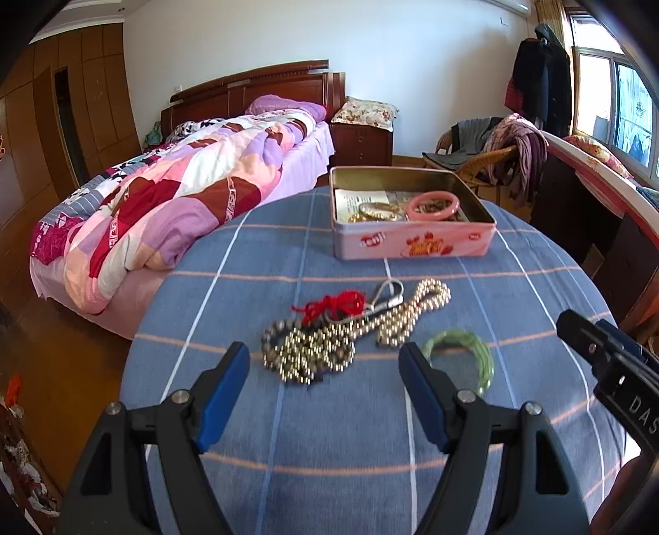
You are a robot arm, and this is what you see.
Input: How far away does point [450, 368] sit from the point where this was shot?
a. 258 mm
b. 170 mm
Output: b
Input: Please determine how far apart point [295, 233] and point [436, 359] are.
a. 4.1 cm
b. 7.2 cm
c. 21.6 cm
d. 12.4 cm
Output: c
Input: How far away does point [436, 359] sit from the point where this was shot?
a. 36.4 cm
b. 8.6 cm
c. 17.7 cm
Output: c
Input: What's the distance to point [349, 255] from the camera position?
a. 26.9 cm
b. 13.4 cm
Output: a
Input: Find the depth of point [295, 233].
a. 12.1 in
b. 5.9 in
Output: a
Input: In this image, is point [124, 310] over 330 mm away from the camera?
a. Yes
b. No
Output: a
